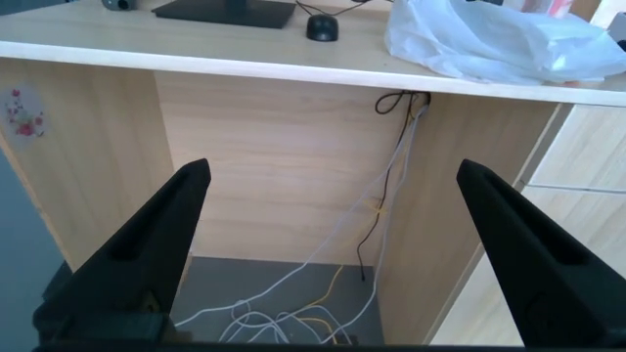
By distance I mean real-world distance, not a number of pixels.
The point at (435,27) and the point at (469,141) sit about 0.309 m from each other.
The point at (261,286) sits 1.210 m from the camera.
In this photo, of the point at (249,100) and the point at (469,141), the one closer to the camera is the point at (469,141).
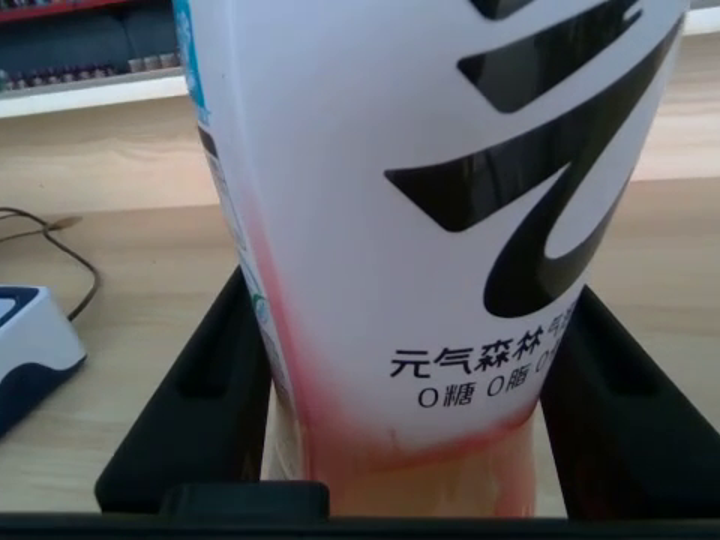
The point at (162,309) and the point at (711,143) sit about 0.578 m from each other.
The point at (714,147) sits 0.509 m from the camera.
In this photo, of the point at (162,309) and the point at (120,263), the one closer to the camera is the point at (162,309).
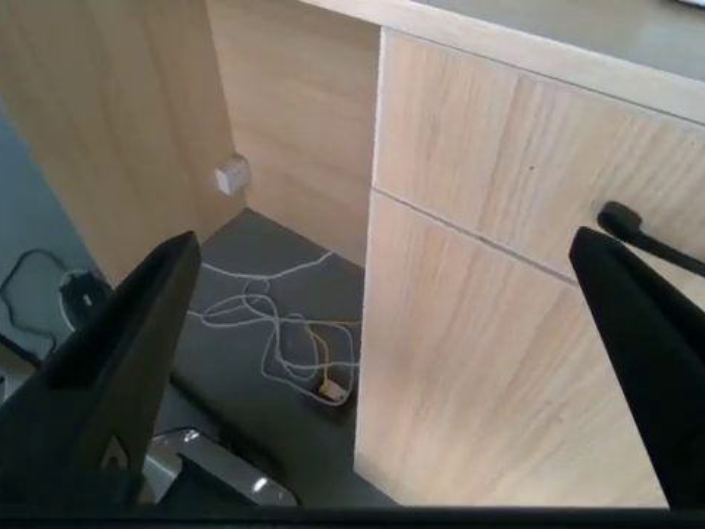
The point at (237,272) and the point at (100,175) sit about 0.429 m from each other.
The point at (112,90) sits 1.024 m from the camera.
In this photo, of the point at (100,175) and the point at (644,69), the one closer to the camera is the point at (644,69).
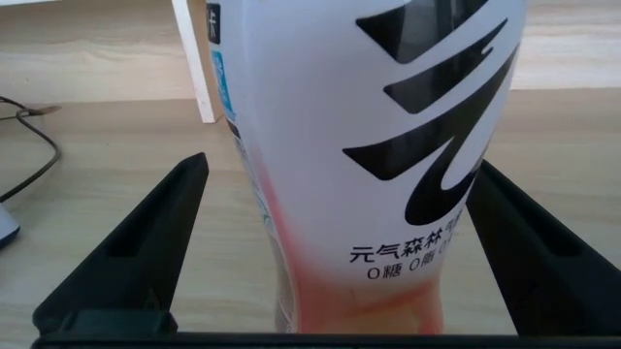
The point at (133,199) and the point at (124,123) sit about 0.206 m from each other.
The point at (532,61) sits 0.419 m from the camera.
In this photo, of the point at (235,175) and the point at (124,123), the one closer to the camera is the point at (235,175).
